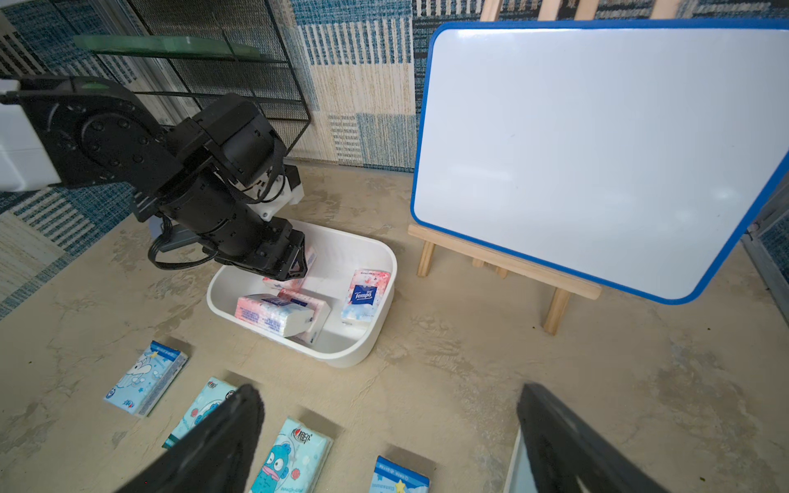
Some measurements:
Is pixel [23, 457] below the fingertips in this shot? yes
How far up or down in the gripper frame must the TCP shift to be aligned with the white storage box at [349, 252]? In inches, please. down: 4.7
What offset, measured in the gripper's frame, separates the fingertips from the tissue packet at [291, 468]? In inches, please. left: 3.8, down: 8.5, forward: 3.5
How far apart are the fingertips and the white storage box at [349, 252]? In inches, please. 13.8
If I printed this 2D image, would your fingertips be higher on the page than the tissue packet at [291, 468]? yes
